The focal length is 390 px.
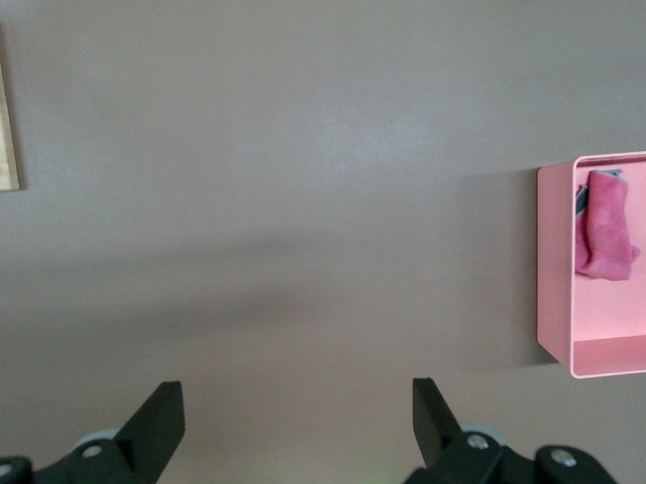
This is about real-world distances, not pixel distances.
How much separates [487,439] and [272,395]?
23.68 inches

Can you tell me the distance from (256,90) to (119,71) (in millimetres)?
205

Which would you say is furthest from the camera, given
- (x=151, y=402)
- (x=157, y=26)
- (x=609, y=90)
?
(x=609, y=90)

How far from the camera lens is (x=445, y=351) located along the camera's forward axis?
0.66 meters

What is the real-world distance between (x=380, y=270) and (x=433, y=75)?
0.31m

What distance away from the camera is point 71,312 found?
24.53 inches

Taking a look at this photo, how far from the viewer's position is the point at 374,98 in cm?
59.5

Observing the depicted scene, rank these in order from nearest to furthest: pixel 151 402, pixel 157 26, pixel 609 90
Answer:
pixel 151 402 → pixel 157 26 → pixel 609 90

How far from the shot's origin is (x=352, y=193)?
614 mm

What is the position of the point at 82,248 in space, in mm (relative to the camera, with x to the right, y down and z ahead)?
(-383, 8, 610)

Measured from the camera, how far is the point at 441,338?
653 millimetres

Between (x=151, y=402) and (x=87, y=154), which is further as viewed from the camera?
(x=87, y=154)

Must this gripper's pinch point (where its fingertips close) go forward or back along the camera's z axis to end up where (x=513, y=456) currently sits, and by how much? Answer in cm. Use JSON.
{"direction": "back", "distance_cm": 5.8}

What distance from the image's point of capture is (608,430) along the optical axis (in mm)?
688

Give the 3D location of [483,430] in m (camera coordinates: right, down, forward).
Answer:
(0.277, 0.327, 0.678)

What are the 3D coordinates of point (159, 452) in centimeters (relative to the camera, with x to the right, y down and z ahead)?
(-5.5, 7.0, 12.9)

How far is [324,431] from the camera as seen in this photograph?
2.190 feet

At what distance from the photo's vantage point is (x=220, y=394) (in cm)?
65.1

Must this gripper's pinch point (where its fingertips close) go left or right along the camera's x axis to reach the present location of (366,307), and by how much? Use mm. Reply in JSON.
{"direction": "right", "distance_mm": 79}

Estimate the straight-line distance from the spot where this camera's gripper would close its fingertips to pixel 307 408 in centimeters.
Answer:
54.4

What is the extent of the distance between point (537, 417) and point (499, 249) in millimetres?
313

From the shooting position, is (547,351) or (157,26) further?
(547,351)

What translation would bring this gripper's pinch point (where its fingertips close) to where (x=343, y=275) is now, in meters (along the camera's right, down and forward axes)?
(0.040, -0.008, 0.468)

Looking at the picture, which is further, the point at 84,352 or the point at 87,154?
the point at 84,352

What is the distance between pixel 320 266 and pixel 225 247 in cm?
15.3

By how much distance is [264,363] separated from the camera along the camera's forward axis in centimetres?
64.6

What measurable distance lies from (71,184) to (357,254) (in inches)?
18.00
